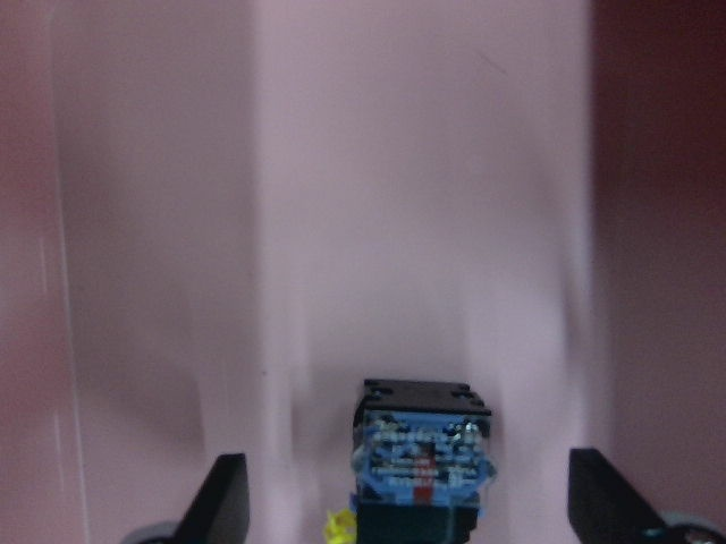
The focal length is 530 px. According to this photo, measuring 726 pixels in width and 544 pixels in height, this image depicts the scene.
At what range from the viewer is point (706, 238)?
155 millimetres

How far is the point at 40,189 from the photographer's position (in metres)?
0.152

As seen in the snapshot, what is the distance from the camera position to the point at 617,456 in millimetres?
161

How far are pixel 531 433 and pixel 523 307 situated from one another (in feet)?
0.128

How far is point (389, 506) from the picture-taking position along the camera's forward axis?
0.132 meters

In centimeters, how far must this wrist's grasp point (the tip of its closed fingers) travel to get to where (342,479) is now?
2.0

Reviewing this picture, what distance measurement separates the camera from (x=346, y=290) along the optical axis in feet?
0.513

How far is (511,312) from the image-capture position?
15.7 cm

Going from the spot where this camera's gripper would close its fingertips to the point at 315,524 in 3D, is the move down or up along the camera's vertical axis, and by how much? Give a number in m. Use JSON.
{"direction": "down", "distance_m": 0.020}

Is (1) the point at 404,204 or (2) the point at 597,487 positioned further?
(1) the point at 404,204

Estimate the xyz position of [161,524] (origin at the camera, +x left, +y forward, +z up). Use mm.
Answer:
(63, 163, -78)

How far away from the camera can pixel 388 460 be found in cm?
13.2

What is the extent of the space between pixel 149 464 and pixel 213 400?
1.13 inches

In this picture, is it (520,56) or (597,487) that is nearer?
(597,487)

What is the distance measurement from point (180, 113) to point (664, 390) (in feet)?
0.541

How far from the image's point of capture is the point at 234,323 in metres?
0.157

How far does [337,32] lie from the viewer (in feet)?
0.488

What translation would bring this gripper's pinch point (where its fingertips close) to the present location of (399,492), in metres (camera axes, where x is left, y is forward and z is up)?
(0.003, -0.029, 0.003)

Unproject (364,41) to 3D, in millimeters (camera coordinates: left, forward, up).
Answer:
(0, 149, 66)

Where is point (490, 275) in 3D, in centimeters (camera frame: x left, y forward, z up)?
(-3.7, 15.6, -0.1)

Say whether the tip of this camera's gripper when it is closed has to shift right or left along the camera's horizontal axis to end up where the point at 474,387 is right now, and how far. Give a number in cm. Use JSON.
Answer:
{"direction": "right", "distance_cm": 2.1}

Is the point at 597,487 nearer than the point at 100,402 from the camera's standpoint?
Yes

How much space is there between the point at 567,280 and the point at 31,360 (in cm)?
16.2

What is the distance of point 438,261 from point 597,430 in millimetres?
71

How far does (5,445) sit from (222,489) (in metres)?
0.084
